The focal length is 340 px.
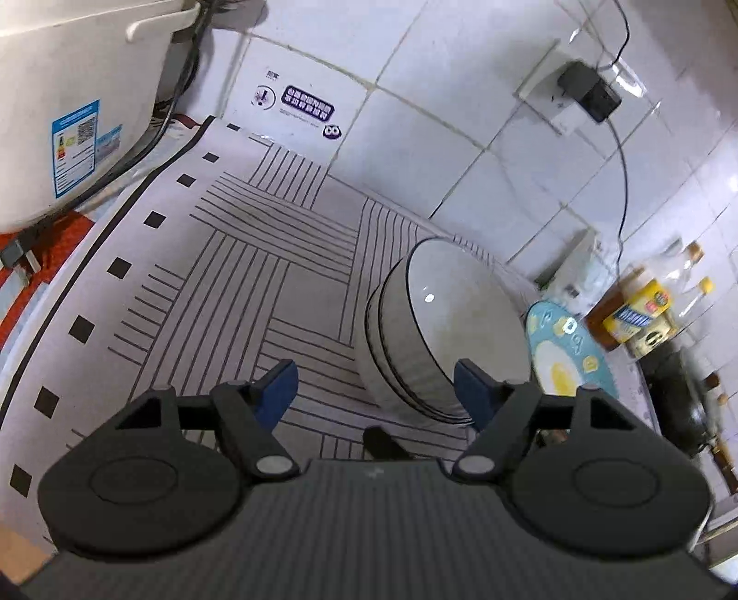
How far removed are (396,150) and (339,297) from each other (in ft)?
0.66

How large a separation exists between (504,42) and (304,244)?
0.977 ft

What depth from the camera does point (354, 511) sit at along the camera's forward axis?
48mm

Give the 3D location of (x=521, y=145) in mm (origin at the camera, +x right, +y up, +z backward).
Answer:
(180, 168, -364)

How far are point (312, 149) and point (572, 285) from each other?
412 mm

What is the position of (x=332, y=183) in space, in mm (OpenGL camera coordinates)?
(-46, 118, -390)

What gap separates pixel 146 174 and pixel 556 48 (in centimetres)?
43.3

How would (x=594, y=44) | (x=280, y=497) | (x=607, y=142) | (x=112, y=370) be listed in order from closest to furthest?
(x=280, y=497)
(x=112, y=370)
(x=594, y=44)
(x=607, y=142)

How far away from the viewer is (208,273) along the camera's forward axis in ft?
0.79

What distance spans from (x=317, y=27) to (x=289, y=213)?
0.20 metres

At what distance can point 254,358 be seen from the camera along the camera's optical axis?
0.728ft

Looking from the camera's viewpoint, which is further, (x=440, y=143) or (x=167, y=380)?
(x=440, y=143)

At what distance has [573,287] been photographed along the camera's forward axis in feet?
1.49

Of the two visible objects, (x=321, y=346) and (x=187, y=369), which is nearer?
(x=187, y=369)

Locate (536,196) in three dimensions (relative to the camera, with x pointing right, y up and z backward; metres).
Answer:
(0.218, 0.118, -0.412)

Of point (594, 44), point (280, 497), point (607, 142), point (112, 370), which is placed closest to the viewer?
point (280, 497)

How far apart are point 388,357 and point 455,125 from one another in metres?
0.29

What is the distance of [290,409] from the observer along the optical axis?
21.2cm

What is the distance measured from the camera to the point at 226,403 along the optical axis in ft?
0.28

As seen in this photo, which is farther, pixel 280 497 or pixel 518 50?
pixel 518 50

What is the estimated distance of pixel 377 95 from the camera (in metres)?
0.34

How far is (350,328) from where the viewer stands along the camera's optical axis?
279 mm

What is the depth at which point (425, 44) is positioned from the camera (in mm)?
290
